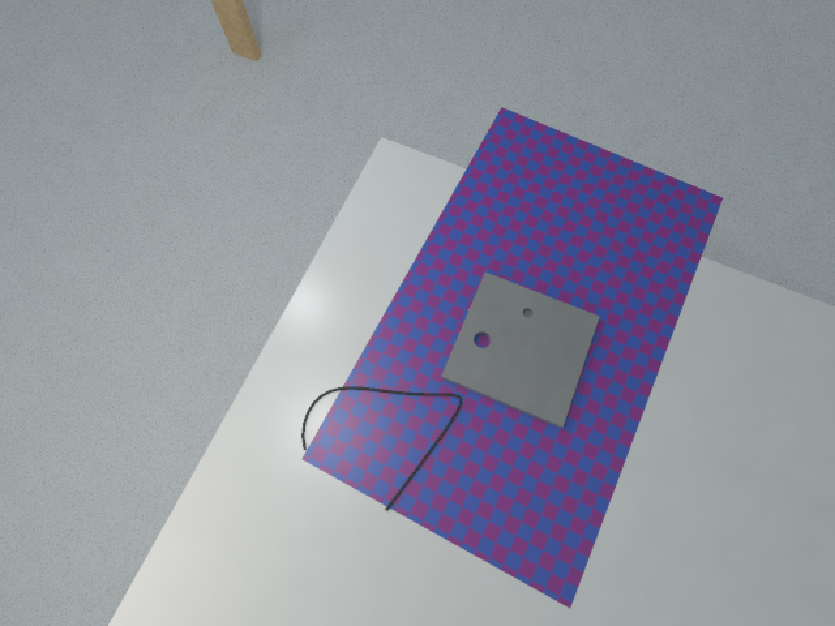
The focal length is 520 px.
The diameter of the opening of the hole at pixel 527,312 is 16 millimetres.
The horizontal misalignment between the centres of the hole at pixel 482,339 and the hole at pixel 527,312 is 84 millimetres.
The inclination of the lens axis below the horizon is 71 degrees.
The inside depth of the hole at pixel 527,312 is 10 millimetres.
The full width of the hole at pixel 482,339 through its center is 26 millimetres.
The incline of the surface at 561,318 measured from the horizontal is 0 degrees.
